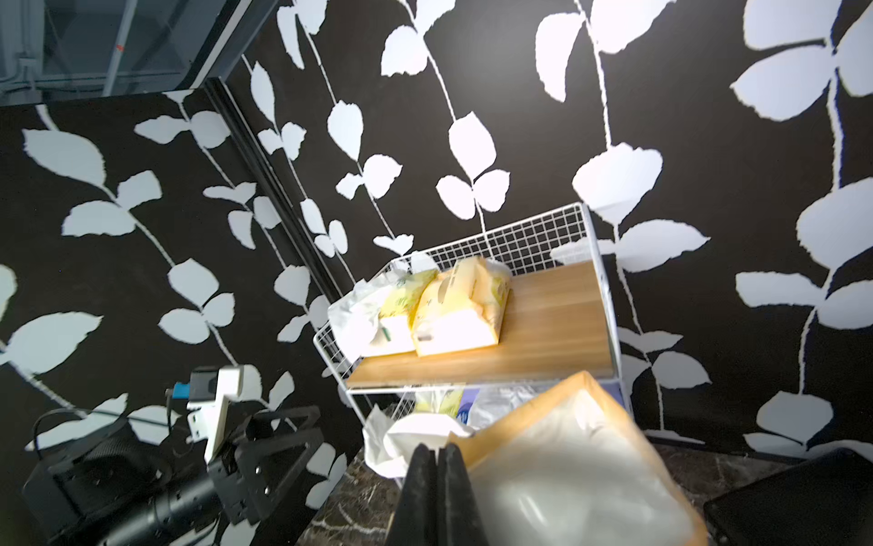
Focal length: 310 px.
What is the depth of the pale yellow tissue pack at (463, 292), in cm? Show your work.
True span ~ 10.5 cm
Endpoints: (451, 351), (471, 257)
Apparent span = sqrt((471 - 451)**2 + (351 - 257)**2) = 96 px
Depth = focal length * true span / apparent span = 310 * 10.5 / 96 = 33.9 cm
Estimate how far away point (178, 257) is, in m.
0.634
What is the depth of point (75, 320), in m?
0.514
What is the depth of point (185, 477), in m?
0.309
